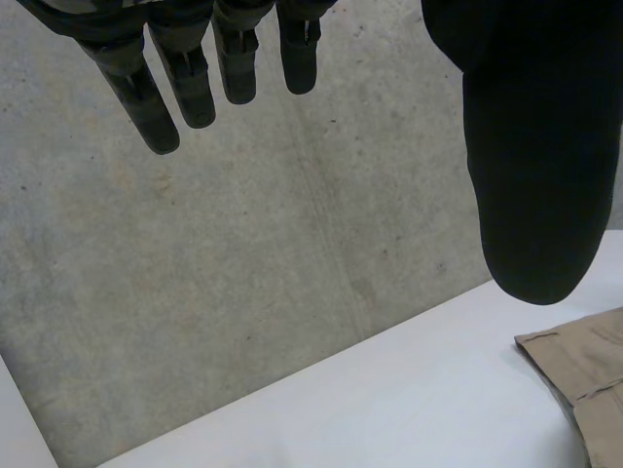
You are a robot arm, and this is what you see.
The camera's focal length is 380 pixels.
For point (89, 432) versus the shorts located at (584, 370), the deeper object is point (89, 432).
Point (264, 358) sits 0.720 m from the camera.
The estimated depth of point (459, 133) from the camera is 0.804 m.
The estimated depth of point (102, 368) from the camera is 0.641 m.
